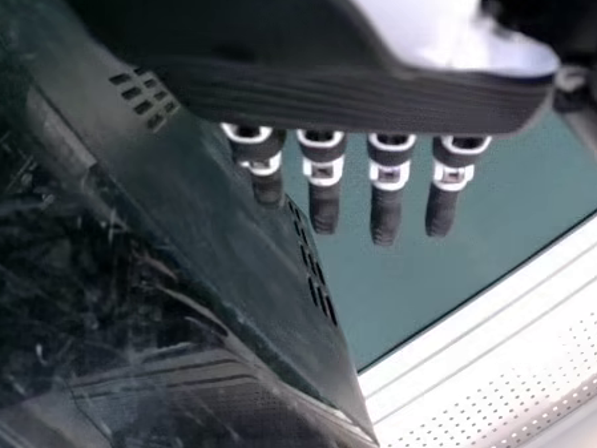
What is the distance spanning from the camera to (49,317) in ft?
0.33

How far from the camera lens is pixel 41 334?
96 millimetres

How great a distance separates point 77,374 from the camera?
9.8 cm

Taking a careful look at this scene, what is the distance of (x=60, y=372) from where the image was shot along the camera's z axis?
95 millimetres

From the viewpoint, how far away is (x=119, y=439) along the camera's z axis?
98 millimetres
